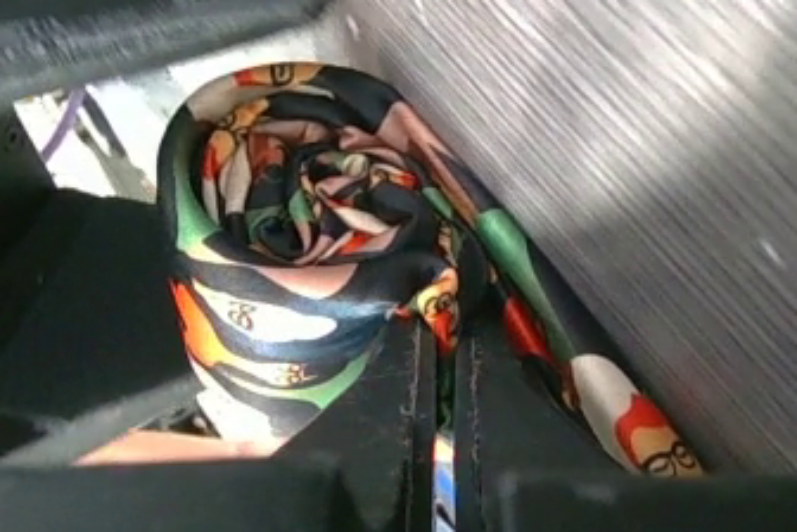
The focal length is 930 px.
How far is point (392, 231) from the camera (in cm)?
13.1
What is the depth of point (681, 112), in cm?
8.1
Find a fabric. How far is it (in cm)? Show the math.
Location: (323, 219)
Edges: (285, 431), (513, 223)
Size in pixels = √((513 - 285)² + (431 - 223)²) = 309 px
Actual size ≈ 4.6 cm
Depth = focal length × actual size / size in pixels = 930 × 4.6 / 309 = 13.8 cm
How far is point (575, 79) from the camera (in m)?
0.09
